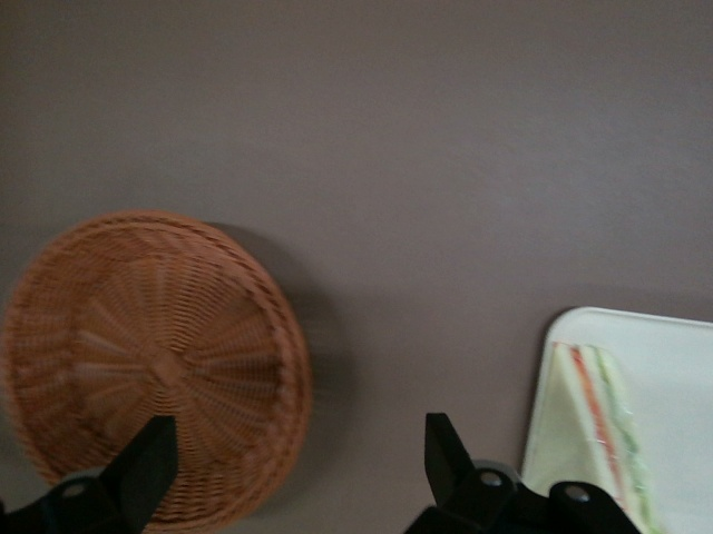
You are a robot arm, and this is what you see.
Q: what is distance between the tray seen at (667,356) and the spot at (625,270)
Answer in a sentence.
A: distance from the tray seen at (667,356) to the spot at (625,270) is roughly 8.1 centimetres
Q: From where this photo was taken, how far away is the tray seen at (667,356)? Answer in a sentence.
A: The depth of the tray seen at (667,356) is 36.3 centimetres.
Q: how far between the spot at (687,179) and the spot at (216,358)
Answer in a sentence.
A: The 3D distance between the spot at (687,179) and the spot at (216,358) comes to 43.6 centimetres.
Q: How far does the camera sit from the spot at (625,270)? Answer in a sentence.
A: The spot at (625,270) appears at a camera distance of 36.5 centimetres.
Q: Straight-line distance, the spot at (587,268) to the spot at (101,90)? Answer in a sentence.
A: The distance from the spot at (587,268) to the spot at (101,90) is 47.5 centimetres.
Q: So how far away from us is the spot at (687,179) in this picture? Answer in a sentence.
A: The distance from the camera to the spot at (687,179) is 35.1 centimetres.
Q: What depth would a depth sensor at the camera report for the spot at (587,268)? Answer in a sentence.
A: The camera is separated from the spot at (587,268) by 36.9 centimetres.
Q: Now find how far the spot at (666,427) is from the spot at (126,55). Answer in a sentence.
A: The distance separating the spot at (126,55) and the spot at (666,427) is roughly 59.1 centimetres.
